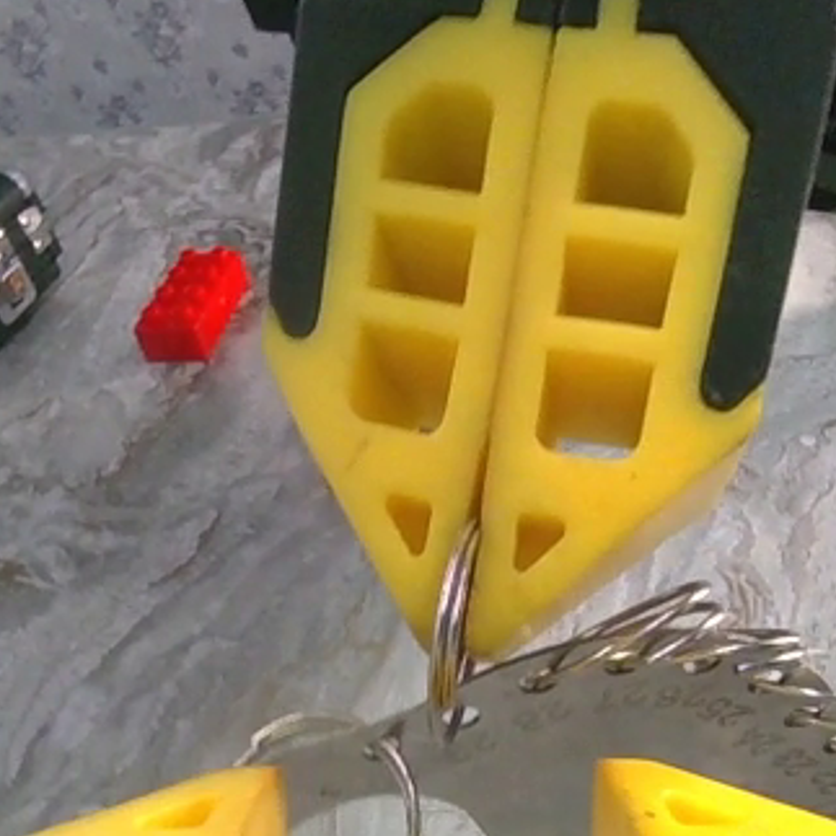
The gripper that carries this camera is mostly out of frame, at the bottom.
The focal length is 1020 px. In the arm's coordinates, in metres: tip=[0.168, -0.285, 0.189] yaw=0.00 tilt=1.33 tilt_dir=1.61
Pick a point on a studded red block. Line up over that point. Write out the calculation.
Studded red block: pixel (179, 327)
Where the gripper would land: below the picture
Offset right in the picture: about -0.142 m
Offset up in the picture: about 0.335 m
Picture right, in the arm's axes = (cos(yaw), sin(yaw)) = (cos(0.00), sin(0.00)) = (1.000, 0.000)
Picture up, in the arm's axes = (-sin(yaw), cos(yaw)) = (0.000, 1.000)
Move = offset right * picture right + offset up * picture up = -0.142 * (1.000, 0.000) + 0.335 * (0.000, 1.000) = (-0.142, 0.335) m
Target = tip + move = (0.168, -0.285) + (-0.142, 0.335) = (0.026, 0.050) m
Length of the move = sqrt((-0.142)^2 + 0.335^2) = 0.364 m
Lined up to begin with (within 0.02 m)? 0.364 >= 0.02, so no
